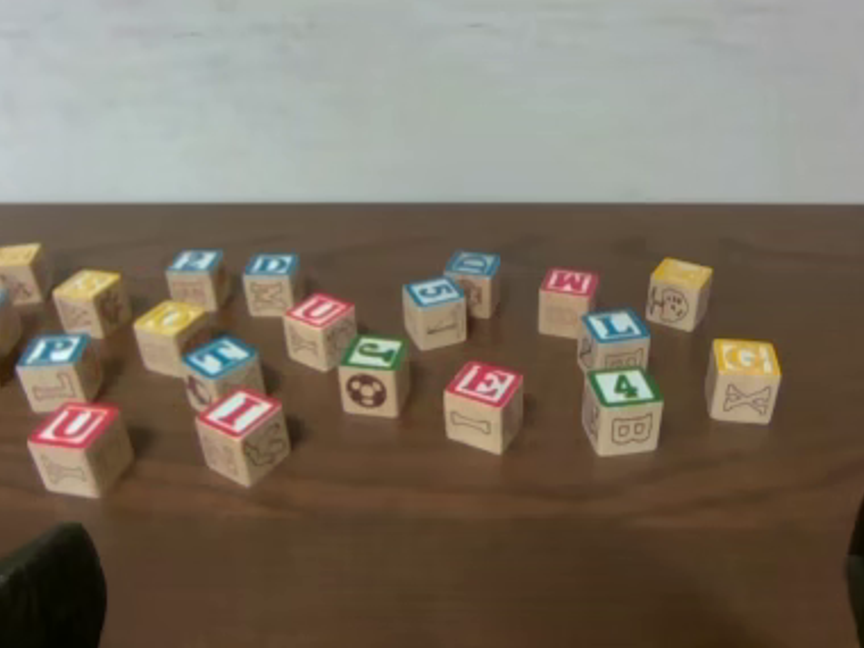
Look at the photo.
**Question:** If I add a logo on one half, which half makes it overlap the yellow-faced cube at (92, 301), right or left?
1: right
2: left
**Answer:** 2

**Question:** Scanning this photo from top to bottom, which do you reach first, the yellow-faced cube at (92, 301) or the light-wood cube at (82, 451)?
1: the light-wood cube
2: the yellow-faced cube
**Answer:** 2

